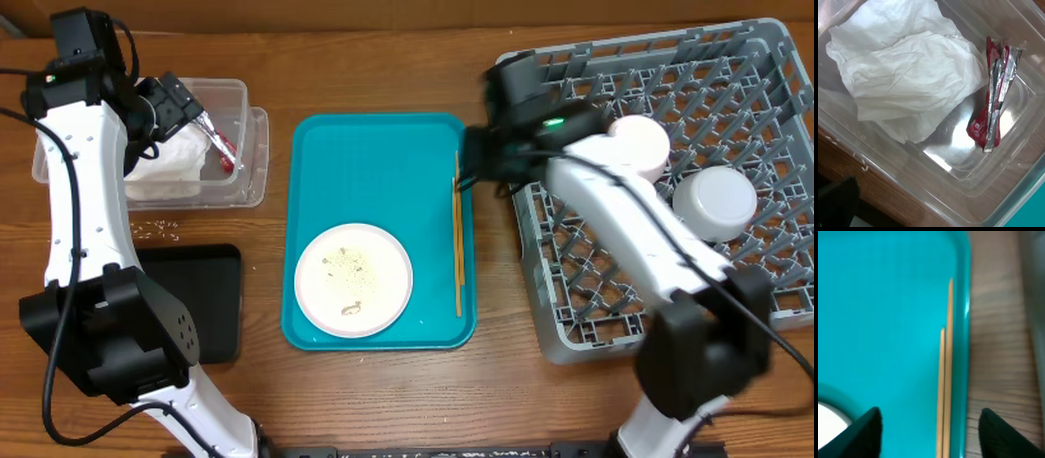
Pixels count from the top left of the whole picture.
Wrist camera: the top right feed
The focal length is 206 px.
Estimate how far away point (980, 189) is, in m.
0.28
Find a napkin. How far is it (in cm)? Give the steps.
Position in the image: (906, 69)
Opposite edges: (854, 12), (945, 116)
Span in the image = √((945 − 854)² + (116 − 12)²) = 138 px
Physical span ≈ 15.5 cm
Distance from the camera = focal length × physical span / span in the image = 206 × 15.5 / 138 = 23.1 cm
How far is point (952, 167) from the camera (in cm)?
27.5
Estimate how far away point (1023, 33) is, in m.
0.21
